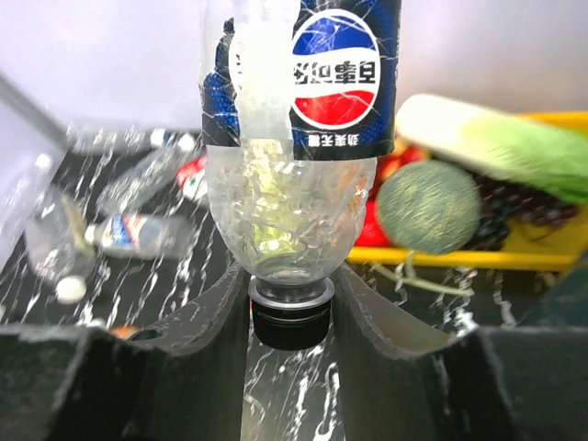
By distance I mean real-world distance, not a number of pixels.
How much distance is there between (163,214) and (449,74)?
546mm

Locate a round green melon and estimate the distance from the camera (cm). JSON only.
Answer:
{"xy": [429, 207], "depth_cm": 39.6}

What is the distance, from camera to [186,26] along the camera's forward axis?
54.3 centimetres

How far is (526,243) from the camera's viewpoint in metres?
0.511

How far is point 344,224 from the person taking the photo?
0.353ft

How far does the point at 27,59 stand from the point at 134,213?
0.344 meters

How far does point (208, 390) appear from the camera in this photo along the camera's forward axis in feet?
0.238

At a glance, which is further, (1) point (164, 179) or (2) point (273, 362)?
(1) point (164, 179)

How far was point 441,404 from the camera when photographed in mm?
46

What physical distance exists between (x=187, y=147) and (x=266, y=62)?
0.661 m

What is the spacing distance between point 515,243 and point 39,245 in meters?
0.760

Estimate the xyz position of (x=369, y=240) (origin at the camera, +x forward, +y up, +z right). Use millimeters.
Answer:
(504, -22, 101)

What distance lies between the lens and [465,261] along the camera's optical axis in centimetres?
47.2

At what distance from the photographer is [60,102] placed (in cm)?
76.3

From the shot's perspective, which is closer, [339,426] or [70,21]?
[339,426]

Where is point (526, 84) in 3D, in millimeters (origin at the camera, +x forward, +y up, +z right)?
(537, 211, 346)

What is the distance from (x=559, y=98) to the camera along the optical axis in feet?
1.802

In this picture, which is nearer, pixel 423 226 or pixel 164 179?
pixel 423 226
